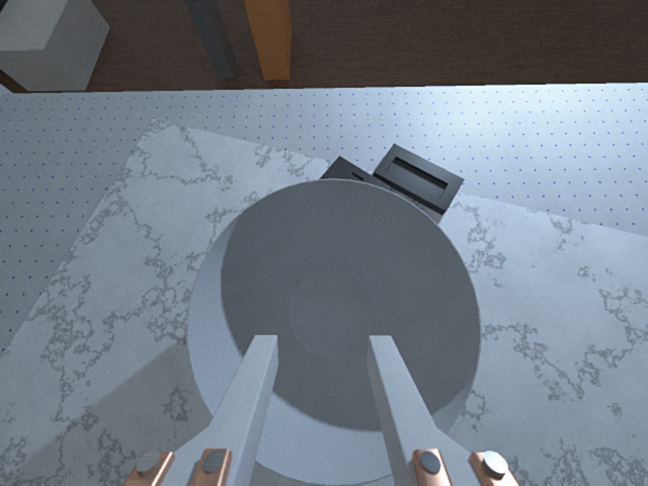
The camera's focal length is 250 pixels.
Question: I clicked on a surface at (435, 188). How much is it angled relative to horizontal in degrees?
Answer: 1 degree

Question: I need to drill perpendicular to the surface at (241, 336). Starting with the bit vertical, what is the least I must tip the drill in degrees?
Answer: 55 degrees

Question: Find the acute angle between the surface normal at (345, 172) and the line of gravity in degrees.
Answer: 0 degrees

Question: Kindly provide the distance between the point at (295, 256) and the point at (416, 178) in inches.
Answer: 7 inches

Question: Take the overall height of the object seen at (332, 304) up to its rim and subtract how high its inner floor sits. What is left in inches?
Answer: 4 inches

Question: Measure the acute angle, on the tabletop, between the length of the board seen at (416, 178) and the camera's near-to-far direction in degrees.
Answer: 54 degrees

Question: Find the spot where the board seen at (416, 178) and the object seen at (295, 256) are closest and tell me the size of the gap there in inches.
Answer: 4 inches

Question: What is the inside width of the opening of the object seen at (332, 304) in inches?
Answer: 8 inches

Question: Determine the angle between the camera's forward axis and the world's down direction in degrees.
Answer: 18 degrees

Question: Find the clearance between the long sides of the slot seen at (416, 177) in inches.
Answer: 1 inch

